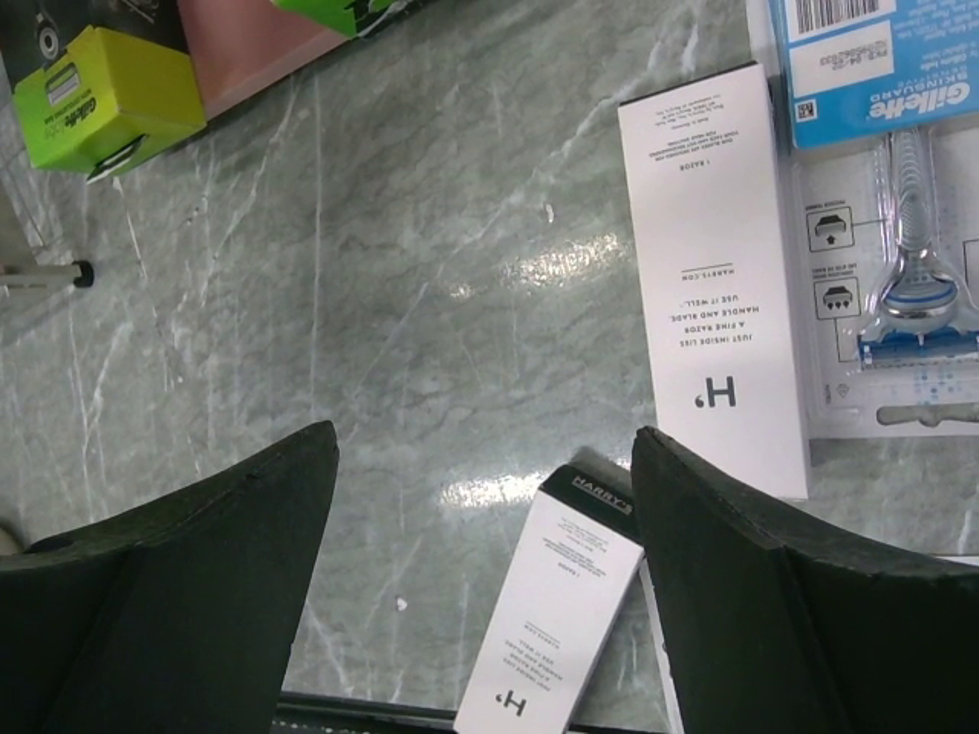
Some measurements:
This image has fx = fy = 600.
> Which side of centre would the blue-carded blister pack appear on in a copy of this photo wrongly mirrored left-to-right once, right or left?
left
> Which vertical line of a 3x3 composition grid lies farther from the green box located at (98, 84): right or left?
right
> Is a small leftward camera yaw a good way to centre the green box located at (98, 84)?
yes
